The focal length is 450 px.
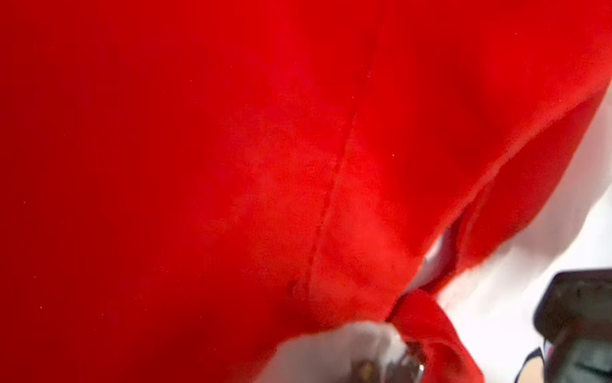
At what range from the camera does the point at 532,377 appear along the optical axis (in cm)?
15.9

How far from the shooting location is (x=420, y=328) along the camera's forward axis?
0.109m

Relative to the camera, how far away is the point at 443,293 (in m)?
0.118

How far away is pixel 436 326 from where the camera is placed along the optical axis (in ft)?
0.365

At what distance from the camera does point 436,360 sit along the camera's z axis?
116 millimetres

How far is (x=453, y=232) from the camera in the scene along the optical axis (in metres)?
0.118

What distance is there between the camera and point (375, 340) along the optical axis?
0.335ft

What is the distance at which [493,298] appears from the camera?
133 mm

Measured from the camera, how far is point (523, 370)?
0.154 metres
